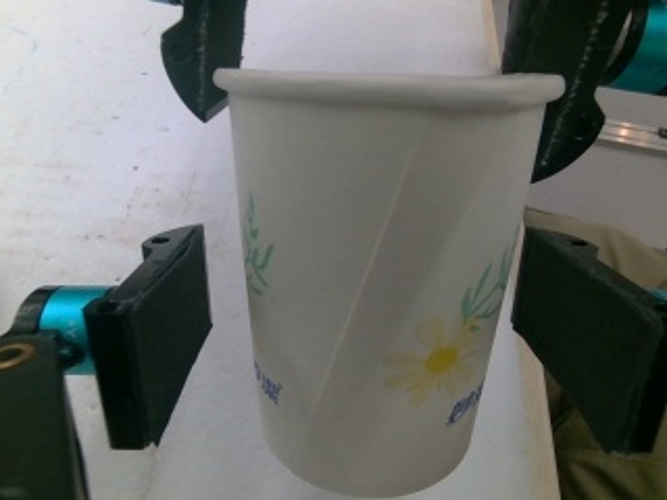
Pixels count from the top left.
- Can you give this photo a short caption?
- Floral paper cup between black gripper fingers
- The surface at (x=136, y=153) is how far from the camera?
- Roughly 0.247 m.
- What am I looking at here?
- A white paper cup with a yellow flower design sits between black gripper fingers that have teal parts, above a pale surface.
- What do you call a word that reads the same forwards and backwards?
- A palindrome
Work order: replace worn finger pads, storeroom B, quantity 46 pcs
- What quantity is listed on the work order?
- 46 pcs
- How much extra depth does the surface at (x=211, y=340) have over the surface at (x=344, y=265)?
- The surface at (x=211, y=340) is 0.127 m farther back.
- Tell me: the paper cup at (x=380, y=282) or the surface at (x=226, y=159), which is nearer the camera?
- That's the paper cup at (x=380, y=282).
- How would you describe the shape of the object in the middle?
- It is round with a rolled rim and sides that taper toward the bottom.
